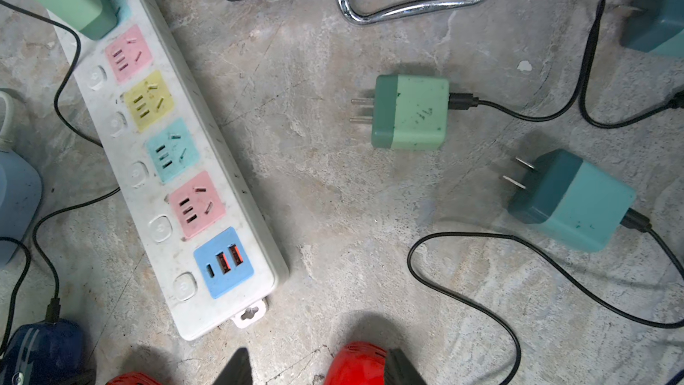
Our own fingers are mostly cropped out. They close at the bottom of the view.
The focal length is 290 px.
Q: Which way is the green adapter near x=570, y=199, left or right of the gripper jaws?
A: Right.
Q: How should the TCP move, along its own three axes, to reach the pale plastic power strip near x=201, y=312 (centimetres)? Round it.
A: Left by 7 centimetres, then down by 6 centimetres, then forward by 8 centimetres.
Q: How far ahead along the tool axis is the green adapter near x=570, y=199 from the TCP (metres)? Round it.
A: 0.09 metres.
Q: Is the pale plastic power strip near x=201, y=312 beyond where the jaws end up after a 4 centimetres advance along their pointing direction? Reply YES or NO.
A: YES.
